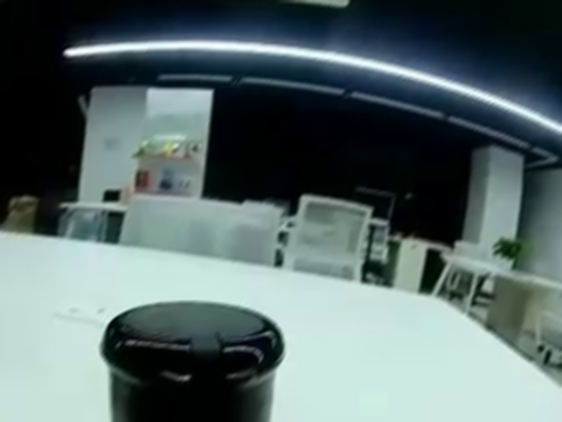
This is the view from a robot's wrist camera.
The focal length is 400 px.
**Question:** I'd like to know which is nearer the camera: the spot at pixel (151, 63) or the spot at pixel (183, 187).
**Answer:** The spot at pixel (183, 187).

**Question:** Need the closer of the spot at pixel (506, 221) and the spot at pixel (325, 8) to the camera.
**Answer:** The spot at pixel (325, 8).

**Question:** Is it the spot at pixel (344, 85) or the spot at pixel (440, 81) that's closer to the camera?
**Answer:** The spot at pixel (440, 81).

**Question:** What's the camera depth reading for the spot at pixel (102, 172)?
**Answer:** Approx. 5.1 meters.

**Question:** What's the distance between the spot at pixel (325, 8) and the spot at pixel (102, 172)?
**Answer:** Approx. 3.7 meters.

